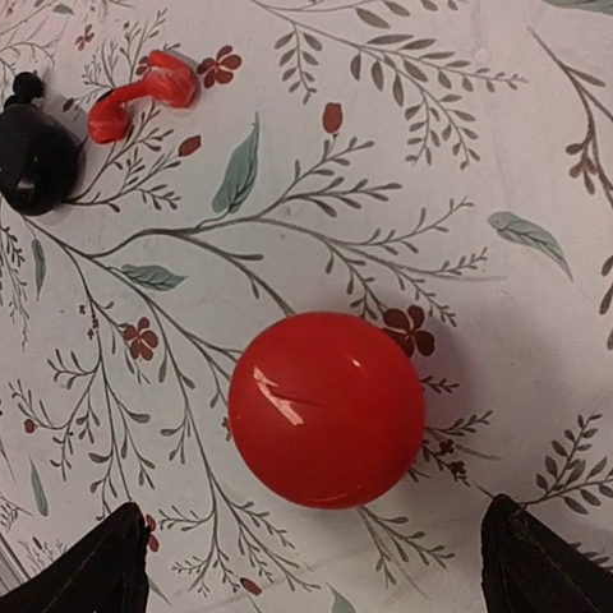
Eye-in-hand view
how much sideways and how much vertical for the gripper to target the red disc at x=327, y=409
Right 3 mm, then up 27 mm
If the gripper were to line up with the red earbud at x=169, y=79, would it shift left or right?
Left
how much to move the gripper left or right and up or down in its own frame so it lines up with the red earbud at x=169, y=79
Left 45 mm, then up 100 mm
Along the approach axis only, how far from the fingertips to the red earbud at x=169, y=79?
78 mm
